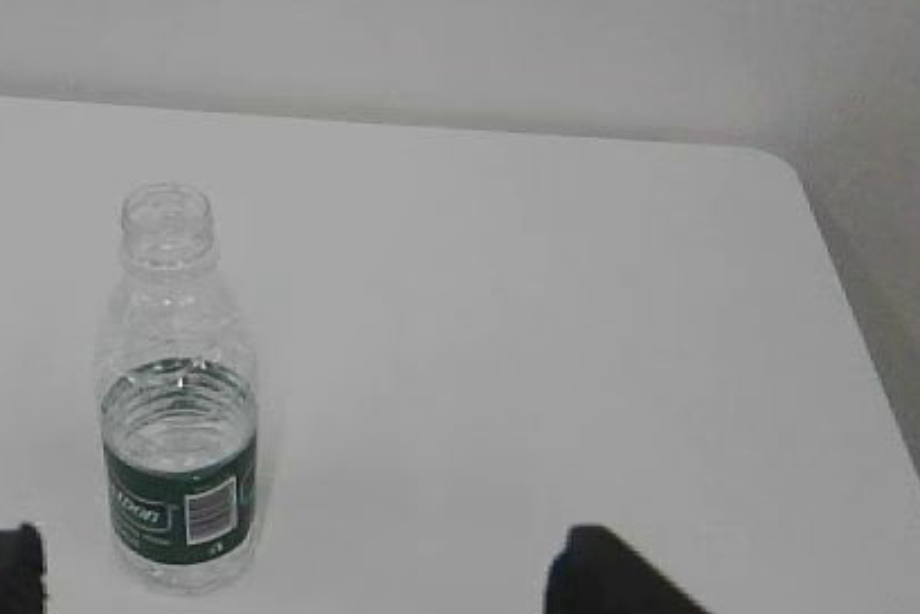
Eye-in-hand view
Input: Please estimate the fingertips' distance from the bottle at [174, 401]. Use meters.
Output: About 0.263 meters.
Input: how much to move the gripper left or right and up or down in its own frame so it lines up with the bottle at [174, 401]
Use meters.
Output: Left 0.035 meters / down 0.104 meters.
